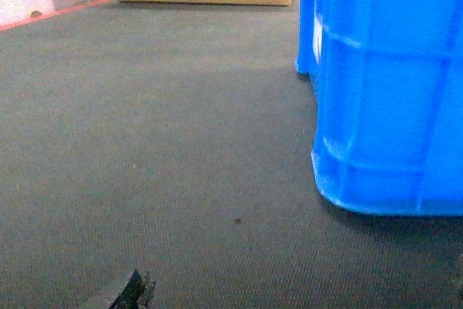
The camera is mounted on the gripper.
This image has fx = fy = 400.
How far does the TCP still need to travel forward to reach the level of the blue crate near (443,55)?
11.1 centimeters
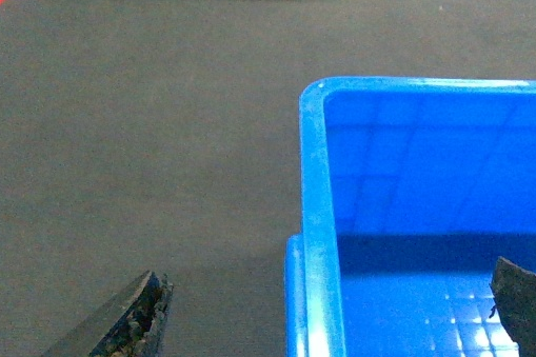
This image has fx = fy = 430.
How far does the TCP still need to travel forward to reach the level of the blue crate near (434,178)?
21.7 centimeters
